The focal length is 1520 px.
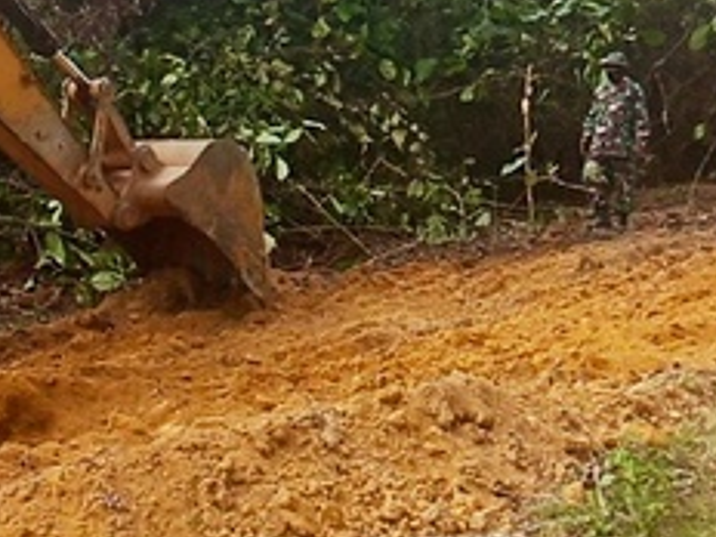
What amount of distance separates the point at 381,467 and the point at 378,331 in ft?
7.31

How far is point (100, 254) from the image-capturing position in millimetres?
8708

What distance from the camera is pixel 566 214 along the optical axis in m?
11.0

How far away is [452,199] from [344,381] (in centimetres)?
461

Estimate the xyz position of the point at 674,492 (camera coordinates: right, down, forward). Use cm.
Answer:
(96, 68, 468)

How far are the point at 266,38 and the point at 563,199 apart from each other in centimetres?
260

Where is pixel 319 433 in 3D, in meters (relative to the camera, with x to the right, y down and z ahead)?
(-0.12, 0.52, 4.79)

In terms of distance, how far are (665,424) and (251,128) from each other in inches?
195

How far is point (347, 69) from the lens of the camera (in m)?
11.0

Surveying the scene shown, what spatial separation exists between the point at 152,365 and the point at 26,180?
294 cm

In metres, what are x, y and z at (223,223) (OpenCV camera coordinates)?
(-0.63, -0.21, 7.15)

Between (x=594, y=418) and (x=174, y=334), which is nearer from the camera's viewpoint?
(x=594, y=418)

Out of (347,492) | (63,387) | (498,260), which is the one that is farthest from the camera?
(498,260)

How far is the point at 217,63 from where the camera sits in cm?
1036

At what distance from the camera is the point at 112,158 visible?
6.83m

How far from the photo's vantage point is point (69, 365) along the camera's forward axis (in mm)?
6522

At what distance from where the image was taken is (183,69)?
32.7ft

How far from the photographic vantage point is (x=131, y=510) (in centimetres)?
429

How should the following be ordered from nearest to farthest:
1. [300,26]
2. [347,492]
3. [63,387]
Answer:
[347,492]
[63,387]
[300,26]

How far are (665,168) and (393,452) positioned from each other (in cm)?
793

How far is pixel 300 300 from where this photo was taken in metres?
7.98

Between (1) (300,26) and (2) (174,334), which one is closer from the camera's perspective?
(2) (174,334)
